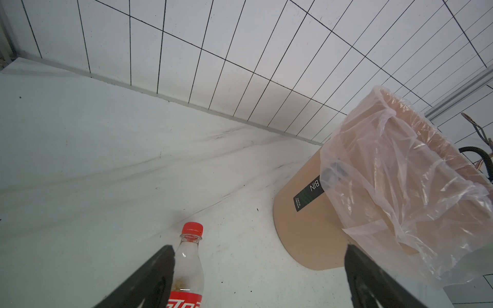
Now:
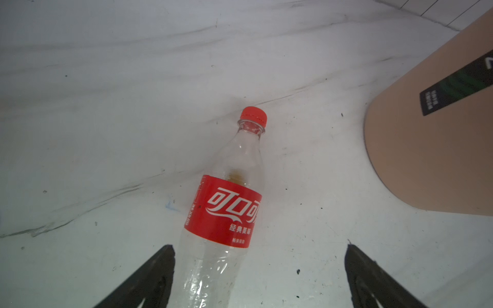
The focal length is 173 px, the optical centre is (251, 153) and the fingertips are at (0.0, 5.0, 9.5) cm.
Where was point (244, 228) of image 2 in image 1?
out of view
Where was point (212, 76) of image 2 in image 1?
[156, 197]
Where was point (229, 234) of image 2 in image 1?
out of view
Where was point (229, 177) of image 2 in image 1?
[175, 288]
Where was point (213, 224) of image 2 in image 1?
out of view
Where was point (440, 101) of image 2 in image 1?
[301, 204]
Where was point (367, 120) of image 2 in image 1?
[275, 210]
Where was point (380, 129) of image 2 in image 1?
[281, 218]
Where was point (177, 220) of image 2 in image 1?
out of view
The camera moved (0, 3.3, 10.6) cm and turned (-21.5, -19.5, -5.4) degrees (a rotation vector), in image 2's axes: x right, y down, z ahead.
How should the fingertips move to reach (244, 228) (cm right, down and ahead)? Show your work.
Same point in image 1: out of view, so can't triangulate
Depth by eye ≈ 15.0 cm
Right of the camera ≈ -0.7 cm
Down from the camera ≈ 6.1 cm
Offset = (right, down, depth) - fingertips = (-0.7, 6.1, 15.0) - (0.0, 5.0, 9.5) = (-0.7, 1.1, 5.5) cm
Between the fingers? no
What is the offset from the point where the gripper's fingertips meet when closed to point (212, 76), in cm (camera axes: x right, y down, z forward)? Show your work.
Same point in image 1: (156, 197)
Lens distortion: small, but non-square pixels can throw off triangulation
Depth by eye ≈ 22.6 cm
Right of the camera ≈ -5.1 cm
Down from the camera ≈ -9.5 cm
Offset = (right, down, depth) - fingertips = (-5.1, -9.5, 22.6) - (0.0, 5.0, 9.5) = (-5.1, -14.5, 13.1) cm
Between the fingers? no
